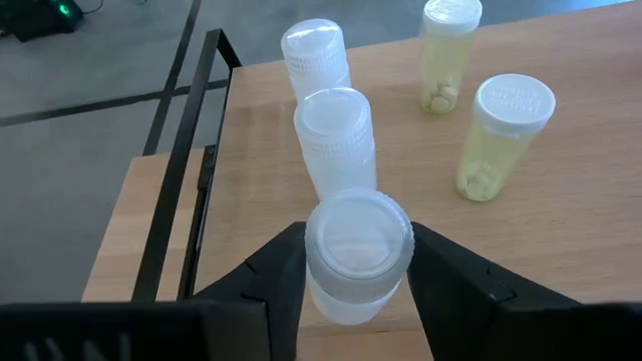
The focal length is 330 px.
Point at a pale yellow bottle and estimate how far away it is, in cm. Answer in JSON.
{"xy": [514, 105], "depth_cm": 12.0}
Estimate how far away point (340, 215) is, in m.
0.095
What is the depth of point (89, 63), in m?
2.265
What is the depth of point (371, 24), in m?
1.914
